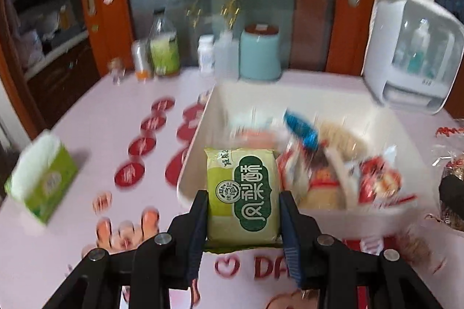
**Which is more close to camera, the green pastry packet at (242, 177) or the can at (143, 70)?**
the green pastry packet

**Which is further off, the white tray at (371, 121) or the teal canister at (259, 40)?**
the teal canister

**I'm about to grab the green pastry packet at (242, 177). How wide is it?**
3.5cm

